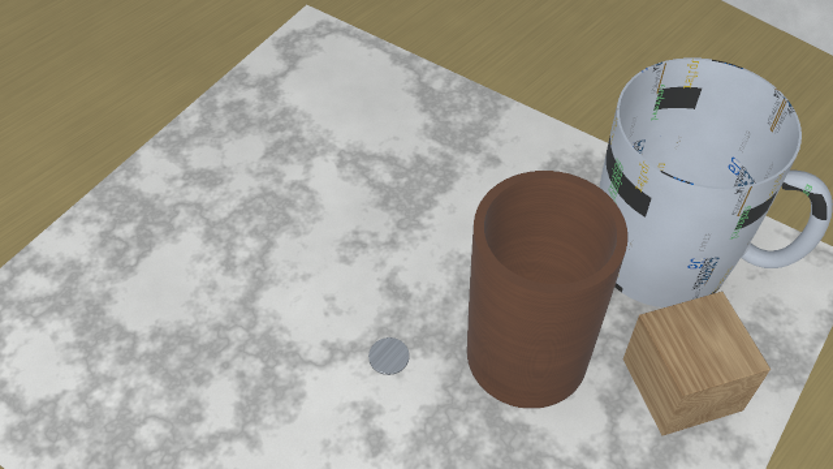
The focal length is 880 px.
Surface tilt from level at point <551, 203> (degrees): 90°
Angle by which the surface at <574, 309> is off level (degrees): 90°
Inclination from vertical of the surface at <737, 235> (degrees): 1°
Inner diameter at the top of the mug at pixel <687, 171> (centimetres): 8.8 centimeters
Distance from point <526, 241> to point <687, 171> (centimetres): 13.7 centimeters
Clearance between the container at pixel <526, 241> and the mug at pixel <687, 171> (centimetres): 3.0 centimeters
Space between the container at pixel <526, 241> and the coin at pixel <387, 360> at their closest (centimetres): 3.2 centimeters
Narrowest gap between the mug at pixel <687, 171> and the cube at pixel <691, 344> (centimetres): 1.7 centimeters
